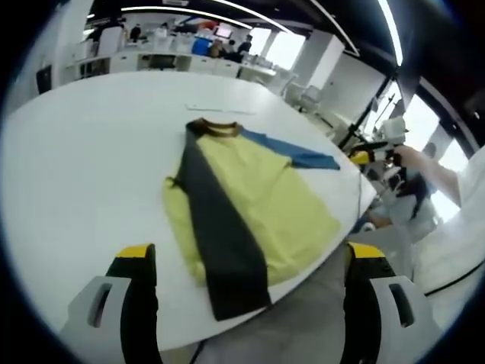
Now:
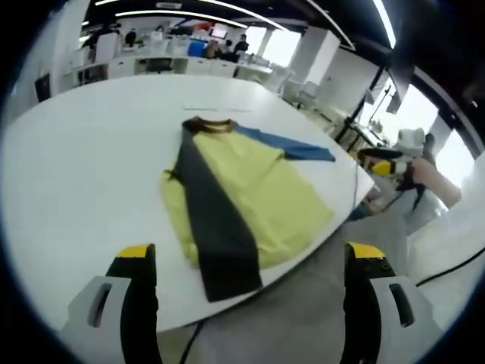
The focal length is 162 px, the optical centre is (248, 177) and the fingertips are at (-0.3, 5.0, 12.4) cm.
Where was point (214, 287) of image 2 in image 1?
[221, 305]
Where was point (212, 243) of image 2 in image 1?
[219, 260]
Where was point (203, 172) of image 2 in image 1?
[209, 179]
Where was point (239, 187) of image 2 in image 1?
[246, 196]
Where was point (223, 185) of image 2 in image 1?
[229, 194]
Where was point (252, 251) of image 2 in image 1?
[261, 268]
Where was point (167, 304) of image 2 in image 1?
[172, 322]
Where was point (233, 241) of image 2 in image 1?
[241, 258]
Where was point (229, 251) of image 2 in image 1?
[238, 269]
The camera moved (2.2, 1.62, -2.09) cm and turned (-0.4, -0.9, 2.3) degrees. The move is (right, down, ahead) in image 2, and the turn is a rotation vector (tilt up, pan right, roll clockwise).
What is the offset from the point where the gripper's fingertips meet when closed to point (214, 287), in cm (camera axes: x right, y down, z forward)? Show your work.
Same point in image 1: (221, 305)
Lens distortion: too large to triangulate
Depth: about 18.6 cm
Right of the camera: about -4.9 cm
Down from the camera: about 15.4 cm
From the fingertips = (right, down, depth) - fingertips = (-4.9, 15.4, 18.6) - (-0.3, 5.0, 12.4) = (-4.6, 10.4, 6.2) cm
Between the fingers? no
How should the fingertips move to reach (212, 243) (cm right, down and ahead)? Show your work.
Same point in image 1: (219, 260)
Lens distortion: too large to triangulate
Depth: about 21.9 cm
Right of the camera: about -5.3 cm
Down from the camera: about 9.6 cm
From the fingertips = (right, down, depth) - fingertips = (-5.3, 9.6, 21.9) - (-0.3, 5.0, 12.4) = (-5.0, 4.6, 9.5) cm
Between the fingers? no
